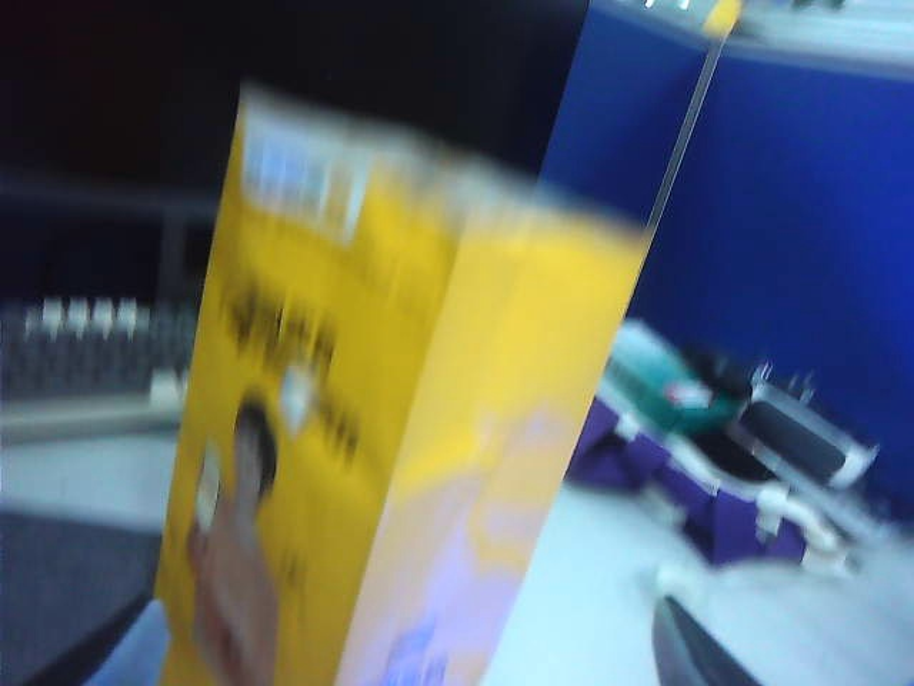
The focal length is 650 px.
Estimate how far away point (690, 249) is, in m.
0.959
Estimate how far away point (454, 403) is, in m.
0.192
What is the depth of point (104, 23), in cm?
42.2
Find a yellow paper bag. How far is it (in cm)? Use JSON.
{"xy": [416, 430], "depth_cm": 18.5}
